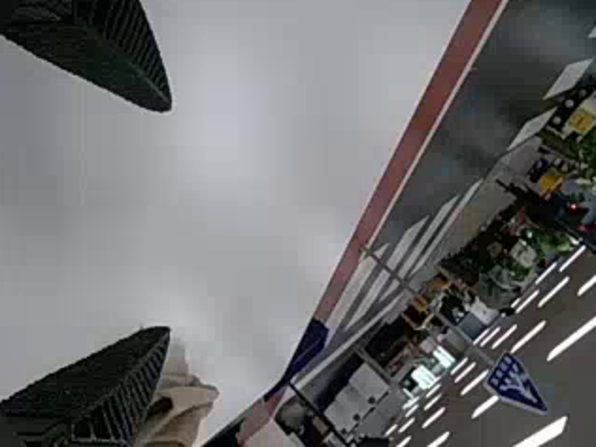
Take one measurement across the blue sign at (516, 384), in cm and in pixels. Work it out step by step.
True size ≈ 48.0 cm
Edges: (493, 368), (546, 404)
Size in pixels = √((546 − 493)² + (404 − 368)²) = 64 px
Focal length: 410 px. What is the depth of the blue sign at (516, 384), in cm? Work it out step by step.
Distance = focal length × true size ÷ size in pixels = 410 × 48.0 ÷ 64 = 307.5 cm
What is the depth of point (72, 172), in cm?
23.3
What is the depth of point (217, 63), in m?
0.257
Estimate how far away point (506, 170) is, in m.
6.995
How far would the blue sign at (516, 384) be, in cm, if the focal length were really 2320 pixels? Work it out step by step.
Distance = focal length × true size ÷ size in pixels = 2320 × 48.0 ÷ 64 = 1740.0 cm
